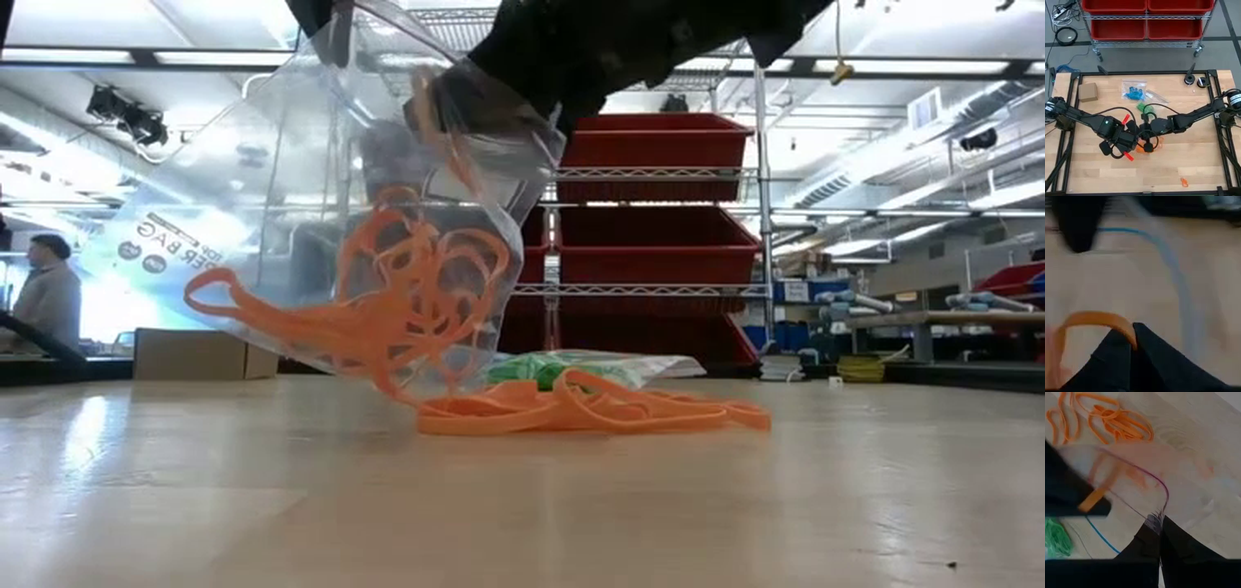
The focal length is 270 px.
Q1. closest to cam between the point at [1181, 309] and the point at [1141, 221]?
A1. the point at [1181, 309]

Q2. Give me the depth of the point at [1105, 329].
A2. 0.292 m

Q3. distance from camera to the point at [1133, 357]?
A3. 0.081 m

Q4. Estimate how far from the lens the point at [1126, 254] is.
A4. 0.381 m

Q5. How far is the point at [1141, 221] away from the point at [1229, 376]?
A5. 0.275 m

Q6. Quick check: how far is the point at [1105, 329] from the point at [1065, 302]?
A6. 0.060 m

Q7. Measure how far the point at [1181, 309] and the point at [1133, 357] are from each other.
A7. 0.247 m

